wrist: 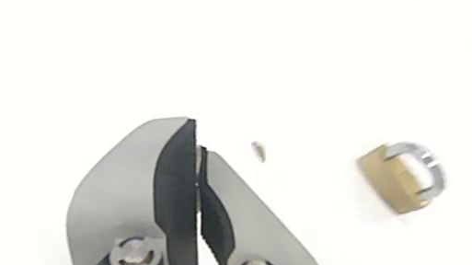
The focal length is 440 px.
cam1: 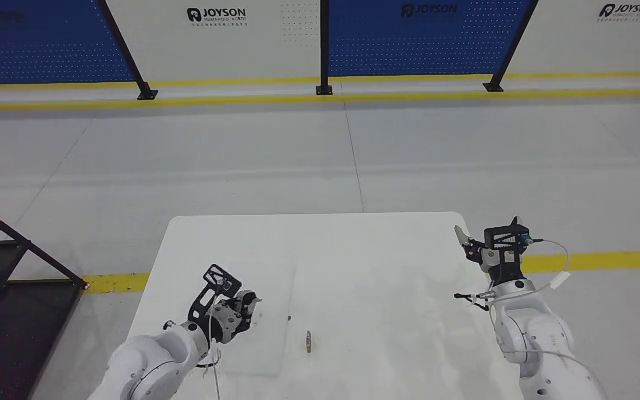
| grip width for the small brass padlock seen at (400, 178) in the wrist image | 4.1 centimetres |
